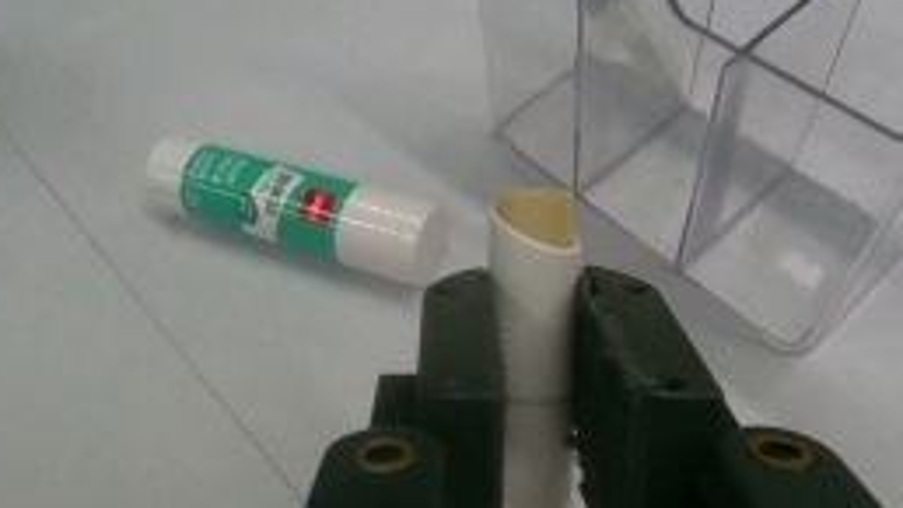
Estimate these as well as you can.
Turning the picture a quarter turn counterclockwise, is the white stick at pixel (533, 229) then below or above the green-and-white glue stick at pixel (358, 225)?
Above.

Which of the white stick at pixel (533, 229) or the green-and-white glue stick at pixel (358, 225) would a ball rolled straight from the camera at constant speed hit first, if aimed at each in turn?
The white stick.

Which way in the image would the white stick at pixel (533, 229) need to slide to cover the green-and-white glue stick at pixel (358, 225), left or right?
Left.

